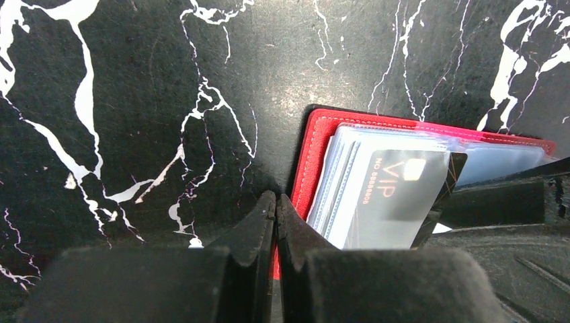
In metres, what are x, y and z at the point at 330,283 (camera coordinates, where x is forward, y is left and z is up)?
(0.031, -0.005, -0.013)

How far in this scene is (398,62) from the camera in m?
0.13

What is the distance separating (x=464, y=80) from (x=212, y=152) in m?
0.13

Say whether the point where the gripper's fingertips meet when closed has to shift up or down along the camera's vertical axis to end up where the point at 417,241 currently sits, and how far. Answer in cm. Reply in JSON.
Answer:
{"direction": "down", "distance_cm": 2.6}

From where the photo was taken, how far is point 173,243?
0.15 metres

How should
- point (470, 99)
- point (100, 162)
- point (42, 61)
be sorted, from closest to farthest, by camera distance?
1. point (42, 61)
2. point (100, 162)
3. point (470, 99)

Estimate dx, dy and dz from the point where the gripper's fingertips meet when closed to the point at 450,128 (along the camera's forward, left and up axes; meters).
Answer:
(0.004, -0.093, 0.037)

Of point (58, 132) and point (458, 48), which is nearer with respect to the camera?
point (58, 132)

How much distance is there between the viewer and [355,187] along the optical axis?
0.14m

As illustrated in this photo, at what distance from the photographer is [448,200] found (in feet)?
0.50

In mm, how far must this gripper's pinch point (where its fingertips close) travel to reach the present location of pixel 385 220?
58

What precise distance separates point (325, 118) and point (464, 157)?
0.07m

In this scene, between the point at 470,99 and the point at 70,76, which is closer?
the point at 70,76

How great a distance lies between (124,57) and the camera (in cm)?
10.7

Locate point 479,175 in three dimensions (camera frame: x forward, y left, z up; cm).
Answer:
(15.8, -11.0, -0.6)

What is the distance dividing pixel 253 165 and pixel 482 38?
0.405ft

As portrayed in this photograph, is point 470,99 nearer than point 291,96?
No

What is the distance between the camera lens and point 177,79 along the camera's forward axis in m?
0.11

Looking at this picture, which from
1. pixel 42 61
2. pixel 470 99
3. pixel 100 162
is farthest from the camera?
pixel 470 99

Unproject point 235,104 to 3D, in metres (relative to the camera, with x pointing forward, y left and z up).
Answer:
(0.124, 0.019, 0.025)

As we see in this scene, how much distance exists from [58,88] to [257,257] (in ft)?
0.33

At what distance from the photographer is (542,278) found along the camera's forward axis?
0.363ft

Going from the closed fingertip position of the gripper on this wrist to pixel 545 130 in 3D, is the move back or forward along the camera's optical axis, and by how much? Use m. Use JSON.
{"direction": "forward", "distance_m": 0.022}

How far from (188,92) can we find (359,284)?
0.11m

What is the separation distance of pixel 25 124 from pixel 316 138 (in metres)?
0.12

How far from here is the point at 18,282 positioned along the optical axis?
14.1 cm

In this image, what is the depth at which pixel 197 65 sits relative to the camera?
114 mm
